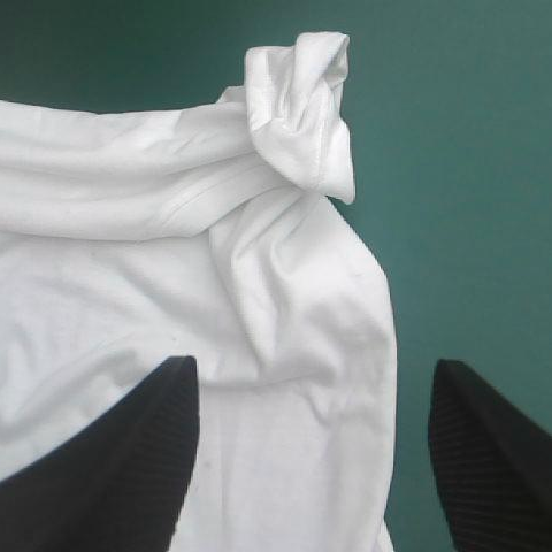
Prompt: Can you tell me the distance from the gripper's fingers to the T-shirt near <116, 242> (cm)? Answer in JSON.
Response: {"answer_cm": 28.3}

